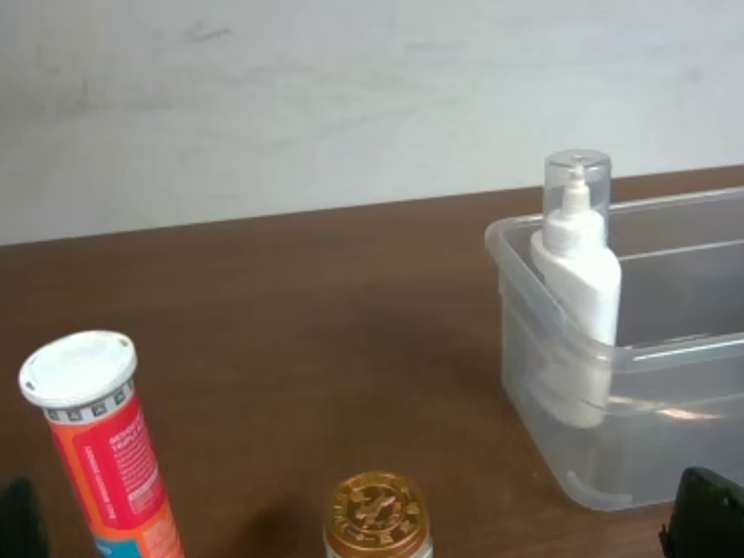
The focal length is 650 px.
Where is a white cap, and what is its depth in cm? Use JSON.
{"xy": [78, 367], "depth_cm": 19.7}
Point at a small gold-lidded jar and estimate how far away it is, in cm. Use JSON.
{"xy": [375, 517], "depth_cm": 24.3}
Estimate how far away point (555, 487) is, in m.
0.316
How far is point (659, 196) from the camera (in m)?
0.616
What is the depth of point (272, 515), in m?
0.311
